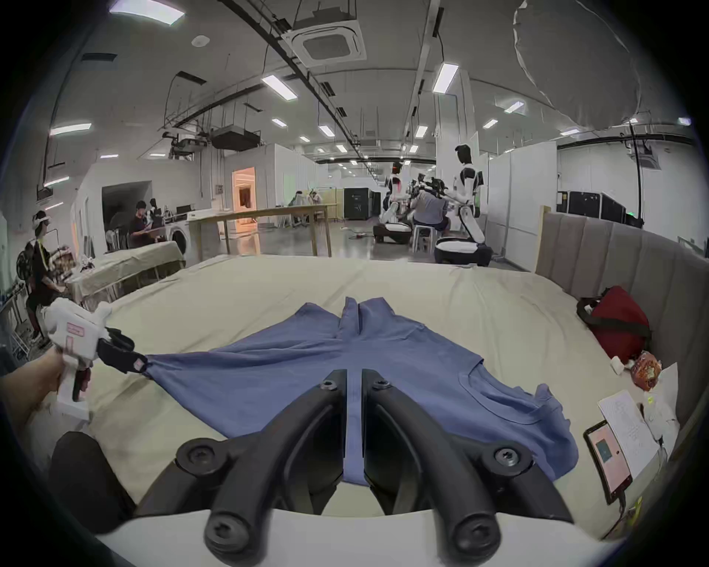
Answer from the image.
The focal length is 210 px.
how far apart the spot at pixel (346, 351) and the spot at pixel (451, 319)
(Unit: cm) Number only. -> 29.7
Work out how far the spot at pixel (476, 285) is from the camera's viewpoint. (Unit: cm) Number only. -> 73.2
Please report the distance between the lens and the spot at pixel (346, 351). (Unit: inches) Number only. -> 15.3
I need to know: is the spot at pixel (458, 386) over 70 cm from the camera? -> no
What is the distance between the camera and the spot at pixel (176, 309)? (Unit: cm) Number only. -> 52.8
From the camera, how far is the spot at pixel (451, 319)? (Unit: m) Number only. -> 0.508
